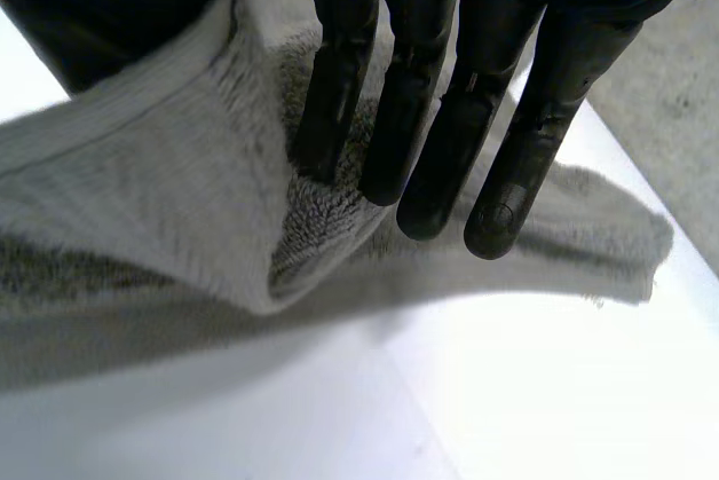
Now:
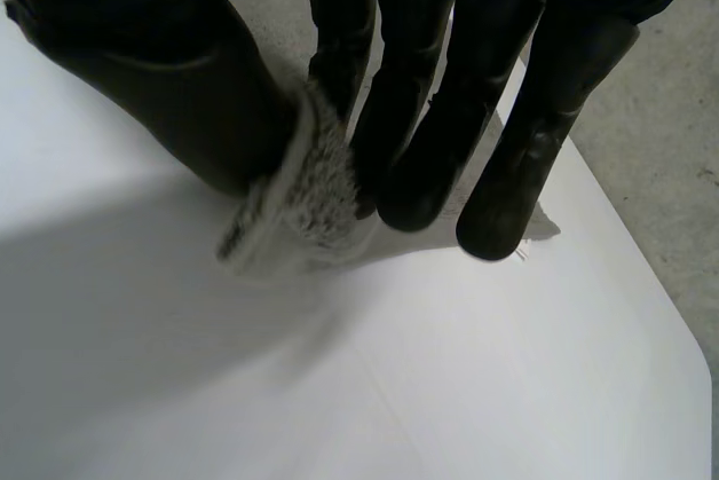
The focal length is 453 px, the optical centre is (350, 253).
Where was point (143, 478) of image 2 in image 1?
out of view
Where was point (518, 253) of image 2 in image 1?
[632, 343]
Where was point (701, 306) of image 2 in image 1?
out of view
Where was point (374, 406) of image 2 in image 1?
out of view
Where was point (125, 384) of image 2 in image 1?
out of view
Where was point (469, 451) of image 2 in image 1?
out of view
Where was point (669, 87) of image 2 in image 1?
out of view
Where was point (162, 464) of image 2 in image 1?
out of view
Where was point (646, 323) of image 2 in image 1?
out of view
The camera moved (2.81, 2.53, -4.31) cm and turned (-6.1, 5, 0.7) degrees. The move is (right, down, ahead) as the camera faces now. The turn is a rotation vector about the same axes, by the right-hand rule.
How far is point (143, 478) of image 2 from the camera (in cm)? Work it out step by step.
Same point in image 1: out of view, so can't triangulate
Estimated depth ≈ 13.6 cm
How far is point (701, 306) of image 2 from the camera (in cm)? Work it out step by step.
Same point in image 1: out of view, so can't triangulate
Estimated depth ≈ 59.1 cm
